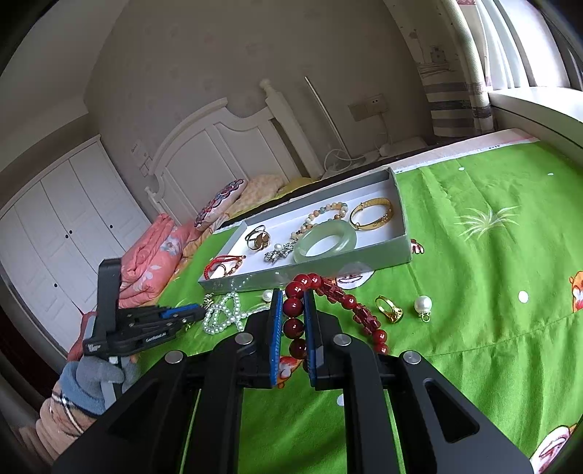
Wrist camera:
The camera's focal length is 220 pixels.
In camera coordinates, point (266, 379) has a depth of 2.4 in.
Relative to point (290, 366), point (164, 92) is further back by 35.9 in.
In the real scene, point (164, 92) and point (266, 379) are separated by 66.5 in, point to point.
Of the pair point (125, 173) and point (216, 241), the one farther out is point (125, 173).
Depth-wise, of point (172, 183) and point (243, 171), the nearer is point (243, 171).
